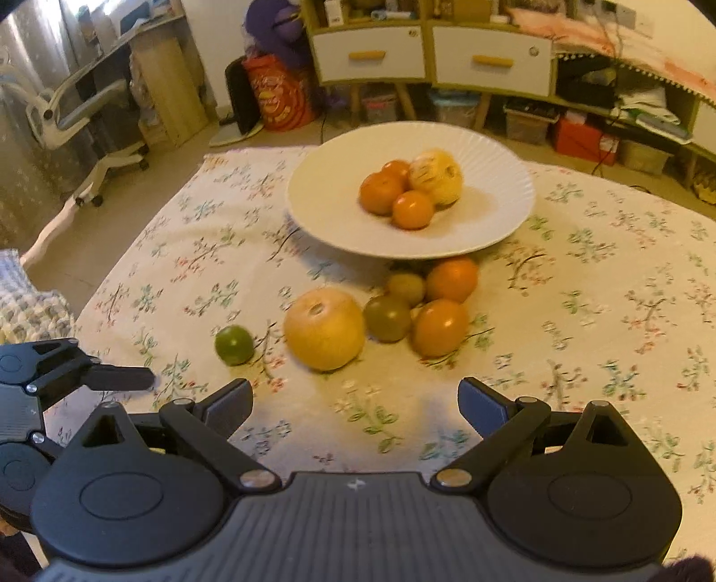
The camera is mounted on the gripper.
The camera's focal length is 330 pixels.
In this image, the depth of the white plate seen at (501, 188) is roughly 0.256 m.
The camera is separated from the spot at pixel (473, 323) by 0.211 m.
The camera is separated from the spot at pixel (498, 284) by 0.226 m.
